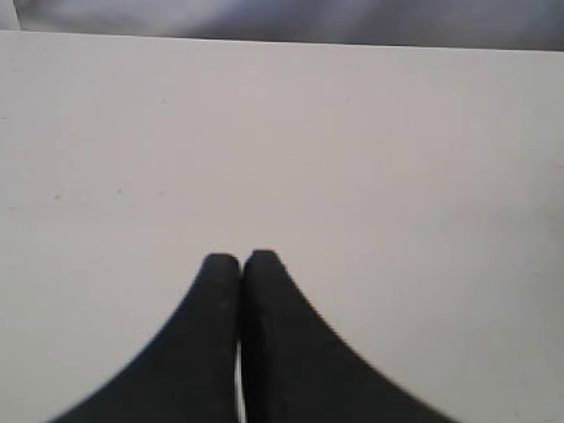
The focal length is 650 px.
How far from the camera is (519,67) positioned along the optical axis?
0.648 meters

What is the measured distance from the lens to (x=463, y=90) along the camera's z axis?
0.603m

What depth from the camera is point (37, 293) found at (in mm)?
370

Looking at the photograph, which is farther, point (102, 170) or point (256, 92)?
point (256, 92)

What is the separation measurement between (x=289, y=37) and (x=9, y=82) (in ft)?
1.260

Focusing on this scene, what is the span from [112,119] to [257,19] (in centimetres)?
35.1

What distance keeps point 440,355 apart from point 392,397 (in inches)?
11.60

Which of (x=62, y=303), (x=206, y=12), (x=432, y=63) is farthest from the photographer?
(x=206, y=12)

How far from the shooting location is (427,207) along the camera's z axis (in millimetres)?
456

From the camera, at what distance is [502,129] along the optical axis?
54.8 cm

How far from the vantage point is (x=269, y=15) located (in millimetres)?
815

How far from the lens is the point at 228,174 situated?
1.559 feet

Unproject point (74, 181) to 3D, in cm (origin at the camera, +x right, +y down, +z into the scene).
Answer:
(-14.9, -2.2, 45.9)

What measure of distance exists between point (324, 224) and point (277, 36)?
0.465 meters

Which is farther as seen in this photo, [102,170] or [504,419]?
[102,170]

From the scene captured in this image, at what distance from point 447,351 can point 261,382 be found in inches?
11.41

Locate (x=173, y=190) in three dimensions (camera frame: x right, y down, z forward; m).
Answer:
(-0.077, -0.015, 0.455)

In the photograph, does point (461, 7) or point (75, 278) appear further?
point (461, 7)

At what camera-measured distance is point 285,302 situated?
3.84 inches

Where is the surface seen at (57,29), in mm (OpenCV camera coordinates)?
(-298, -241, 829)

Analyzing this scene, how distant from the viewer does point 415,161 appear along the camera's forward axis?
19.81 inches

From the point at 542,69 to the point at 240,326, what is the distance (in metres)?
0.627

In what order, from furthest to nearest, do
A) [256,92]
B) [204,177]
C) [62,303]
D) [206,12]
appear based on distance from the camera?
[206,12] → [256,92] → [204,177] → [62,303]
